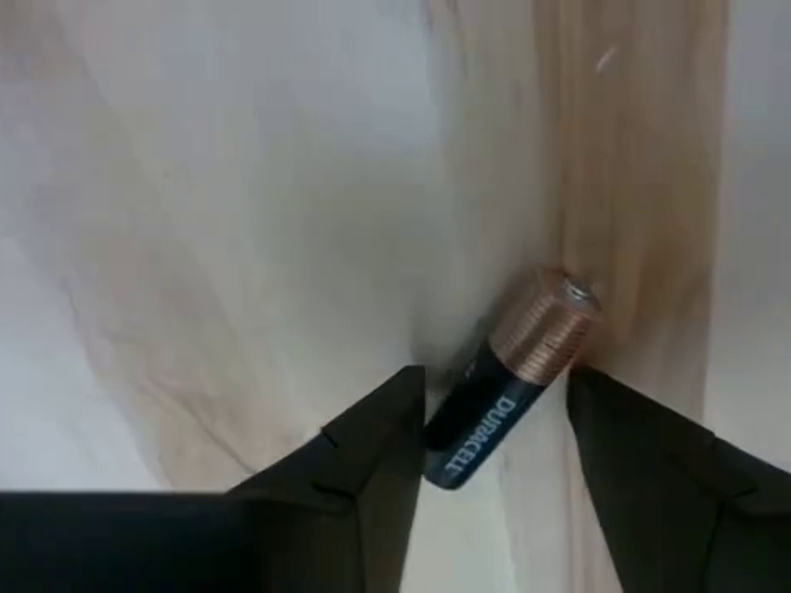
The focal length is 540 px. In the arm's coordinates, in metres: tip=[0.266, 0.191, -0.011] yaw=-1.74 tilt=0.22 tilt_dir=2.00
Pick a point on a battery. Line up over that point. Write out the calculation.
Battery: at (534, 343)
Spot straight below the gripper: (505, 395)
Offset right in the picture: about 0.005 m
Offset up in the picture: about 0.022 m
Picture right, in the arm's axes = (cos(yaw), sin(yaw)) = (cos(-1.74), sin(-1.74)) = (-0.168, -0.986)
Picture up, in the arm's axes = (-sin(yaw), cos(yaw)) = (0.986, -0.168)
Move = offset right * picture right + offset up * picture up = 0.005 * (-0.168, -0.986) + 0.022 * (0.986, -0.168) = (0.021, -0.009) m
New position = tip + move = (0.266, 0.191) + (0.021, -0.009) = (0.287, 0.182) m
Length of the move = sqrt(0.021^2 + (-0.009)^2) = 0.023 m
Already lined up (within 0.02 m)? 0.023 >= 0.02, so no
